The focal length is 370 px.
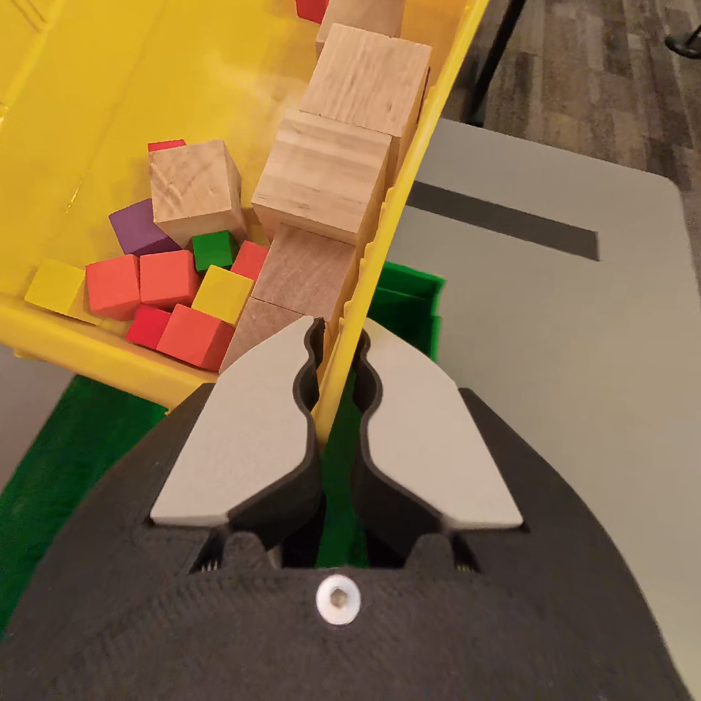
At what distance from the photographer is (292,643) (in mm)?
45

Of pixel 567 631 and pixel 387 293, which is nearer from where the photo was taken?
pixel 567 631

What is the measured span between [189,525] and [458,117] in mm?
2038

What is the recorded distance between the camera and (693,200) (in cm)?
163.3

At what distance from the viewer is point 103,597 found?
0.168 ft

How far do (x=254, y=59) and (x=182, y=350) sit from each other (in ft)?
0.61

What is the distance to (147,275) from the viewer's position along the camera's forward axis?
0.601 feet

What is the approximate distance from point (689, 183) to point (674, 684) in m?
2.33

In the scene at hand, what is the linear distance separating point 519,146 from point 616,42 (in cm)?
257.5

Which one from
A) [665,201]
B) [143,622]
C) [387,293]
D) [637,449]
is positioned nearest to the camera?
[143,622]

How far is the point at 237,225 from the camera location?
187mm

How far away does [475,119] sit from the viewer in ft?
5.43

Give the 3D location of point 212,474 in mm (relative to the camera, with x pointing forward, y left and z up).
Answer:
(69, 27, -24)

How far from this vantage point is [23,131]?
0.17 m

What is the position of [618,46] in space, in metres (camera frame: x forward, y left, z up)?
(2.160, -1.534, 1.747)

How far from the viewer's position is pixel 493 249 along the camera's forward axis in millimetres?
434

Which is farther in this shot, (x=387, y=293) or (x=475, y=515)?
(x=387, y=293)
